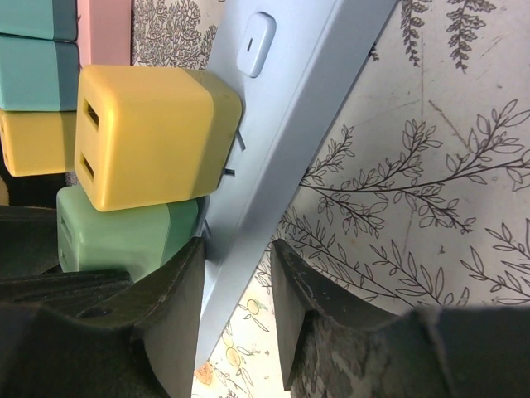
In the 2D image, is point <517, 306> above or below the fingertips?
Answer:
below
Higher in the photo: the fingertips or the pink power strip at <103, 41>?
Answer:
the pink power strip at <103, 41>
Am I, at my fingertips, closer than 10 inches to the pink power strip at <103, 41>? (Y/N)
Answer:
Y
